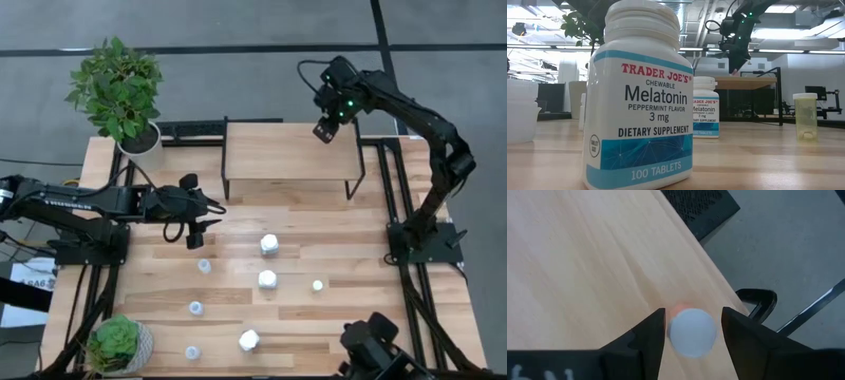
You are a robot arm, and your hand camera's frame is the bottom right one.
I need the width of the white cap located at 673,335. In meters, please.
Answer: 0.027 meters
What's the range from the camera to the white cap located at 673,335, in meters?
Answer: 0.092 meters
